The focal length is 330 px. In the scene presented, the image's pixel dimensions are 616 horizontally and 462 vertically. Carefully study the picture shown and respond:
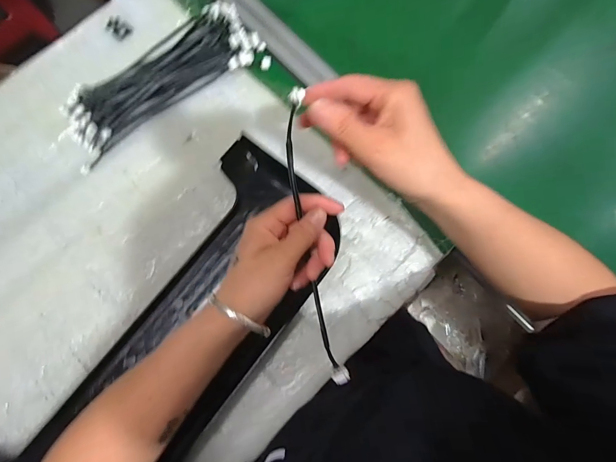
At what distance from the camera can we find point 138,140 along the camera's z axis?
1.432 ft

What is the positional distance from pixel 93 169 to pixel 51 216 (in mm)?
77

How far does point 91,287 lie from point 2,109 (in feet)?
0.913

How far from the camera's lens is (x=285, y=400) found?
0.369 m

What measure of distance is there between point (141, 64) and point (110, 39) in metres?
0.071

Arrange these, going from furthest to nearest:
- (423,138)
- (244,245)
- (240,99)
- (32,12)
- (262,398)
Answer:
(32,12) > (240,99) > (262,398) > (244,245) > (423,138)

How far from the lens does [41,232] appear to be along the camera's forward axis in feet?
1.325

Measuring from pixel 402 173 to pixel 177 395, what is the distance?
24.2 centimetres

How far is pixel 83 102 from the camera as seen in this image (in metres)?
0.426

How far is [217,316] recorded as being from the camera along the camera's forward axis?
0.249 metres

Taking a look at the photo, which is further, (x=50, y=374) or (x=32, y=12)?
(x=32, y=12)

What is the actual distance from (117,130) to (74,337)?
0.853 ft

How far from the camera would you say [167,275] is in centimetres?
40.2

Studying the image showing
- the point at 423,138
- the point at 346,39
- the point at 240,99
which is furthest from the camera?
the point at 346,39

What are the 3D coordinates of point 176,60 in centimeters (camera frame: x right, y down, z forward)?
(-18.3, -24.0, 46.3)

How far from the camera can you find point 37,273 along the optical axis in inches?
15.58

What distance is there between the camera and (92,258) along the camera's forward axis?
0.402m

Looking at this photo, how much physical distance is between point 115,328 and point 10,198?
216mm

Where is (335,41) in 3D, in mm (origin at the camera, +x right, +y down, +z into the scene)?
(66, -456, 795)

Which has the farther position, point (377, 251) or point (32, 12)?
point (32, 12)

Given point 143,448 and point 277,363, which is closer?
point 143,448

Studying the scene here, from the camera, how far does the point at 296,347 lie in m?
0.384

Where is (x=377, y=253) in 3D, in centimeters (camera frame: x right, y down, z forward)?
(8.7, 2.8, 41.2)
